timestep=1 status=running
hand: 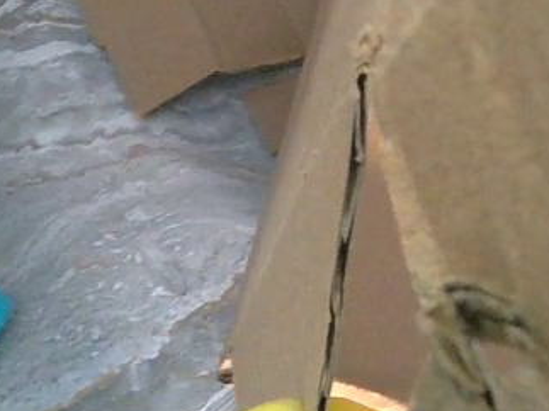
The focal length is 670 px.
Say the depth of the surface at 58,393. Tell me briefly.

Estimated at 28.9 centimetres.

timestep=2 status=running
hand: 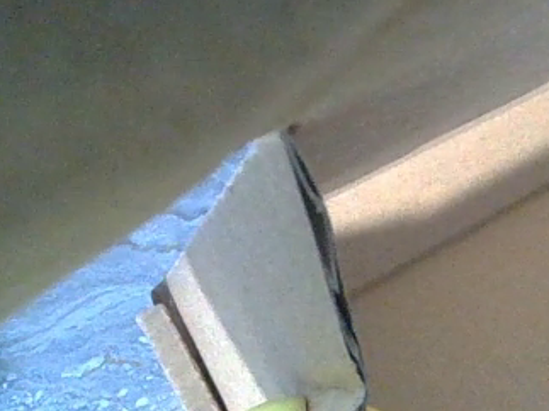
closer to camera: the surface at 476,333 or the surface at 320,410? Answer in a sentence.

That's the surface at 320,410.

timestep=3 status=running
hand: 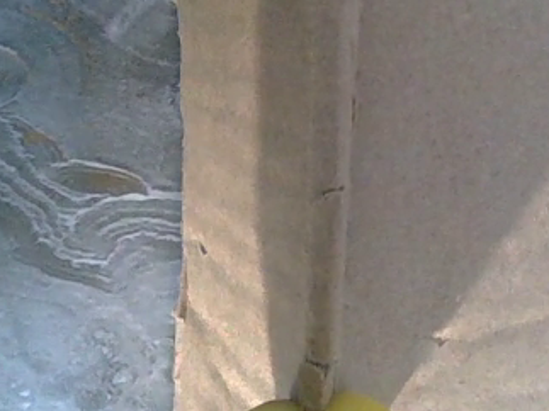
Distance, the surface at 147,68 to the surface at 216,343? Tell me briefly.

Roughly 5.0 centimetres in a straight line.

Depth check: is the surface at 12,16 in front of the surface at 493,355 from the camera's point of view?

yep

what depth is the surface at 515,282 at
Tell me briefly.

Looks like 15.6 centimetres.

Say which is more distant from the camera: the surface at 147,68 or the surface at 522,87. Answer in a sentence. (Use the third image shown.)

It would be the surface at 522,87.

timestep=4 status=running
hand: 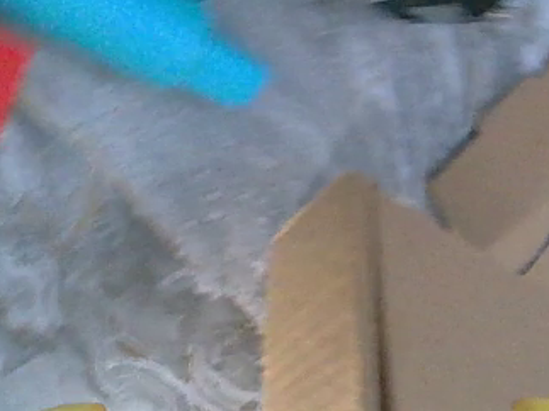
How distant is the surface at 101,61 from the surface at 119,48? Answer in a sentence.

My estimate is 1.0 centimetres.

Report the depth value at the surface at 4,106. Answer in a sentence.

Its depth is about 16.8 centimetres.

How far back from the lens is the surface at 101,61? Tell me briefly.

19.5 centimetres or so.

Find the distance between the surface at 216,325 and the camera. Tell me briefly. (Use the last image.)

About 25.9 centimetres from the camera.

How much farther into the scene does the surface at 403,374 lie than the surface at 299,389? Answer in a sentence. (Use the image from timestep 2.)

Depth difference is 13.7 centimetres.

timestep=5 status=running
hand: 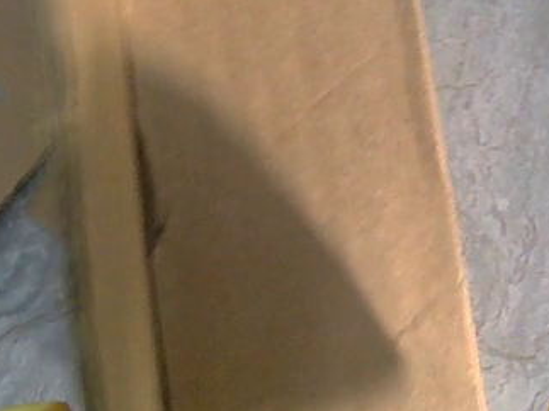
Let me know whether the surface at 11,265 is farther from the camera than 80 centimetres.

nope

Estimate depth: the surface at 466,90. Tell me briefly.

Depth: 28.1 centimetres.

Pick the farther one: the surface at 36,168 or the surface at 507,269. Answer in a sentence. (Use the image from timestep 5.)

It's the surface at 36,168.

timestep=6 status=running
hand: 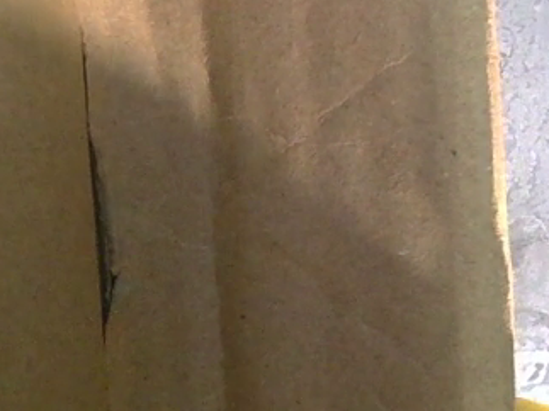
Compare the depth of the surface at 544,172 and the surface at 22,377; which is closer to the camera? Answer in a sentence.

The surface at 22,377 is the nearer one.

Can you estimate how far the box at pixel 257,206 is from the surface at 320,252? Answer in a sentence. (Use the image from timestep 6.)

It's about 0.9 centimetres.

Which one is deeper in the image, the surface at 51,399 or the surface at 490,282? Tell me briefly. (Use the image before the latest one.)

Probably the surface at 51,399.

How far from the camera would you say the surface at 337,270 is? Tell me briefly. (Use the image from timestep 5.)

Roughly 12.5 centimetres.

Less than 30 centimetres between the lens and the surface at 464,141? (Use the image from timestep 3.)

yep

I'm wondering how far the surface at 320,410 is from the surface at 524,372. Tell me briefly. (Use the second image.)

Roughly 17.0 centimetres.

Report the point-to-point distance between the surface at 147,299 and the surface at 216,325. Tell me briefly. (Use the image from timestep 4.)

3.4 centimetres

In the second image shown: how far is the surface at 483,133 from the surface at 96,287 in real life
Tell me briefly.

roughly 15.1 centimetres

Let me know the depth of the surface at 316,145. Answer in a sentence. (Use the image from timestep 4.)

Its depth is about 27.7 centimetres.

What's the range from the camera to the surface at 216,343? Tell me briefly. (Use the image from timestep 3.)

Roughly 11.9 centimetres.

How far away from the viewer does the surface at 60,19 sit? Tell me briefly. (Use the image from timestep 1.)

36.0 centimetres or so.

